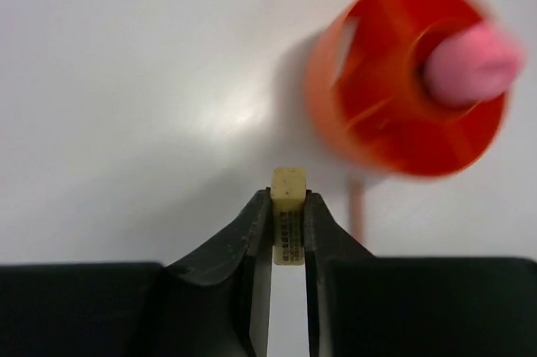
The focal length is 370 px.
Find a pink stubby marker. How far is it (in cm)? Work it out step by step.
Position in the image: (472, 66)
Edges: (458, 33), (490, 99)
Size in the image = √((490 - 458)² + (99 - 33)²) = 73 px
Real size ≈ 4.3 cm
Distance from the camera = focal length × real size / size in the image = 370 × 4.3 / 73 = 21.8 cm
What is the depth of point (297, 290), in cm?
33.0
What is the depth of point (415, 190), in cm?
36.1
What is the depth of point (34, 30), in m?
0.269
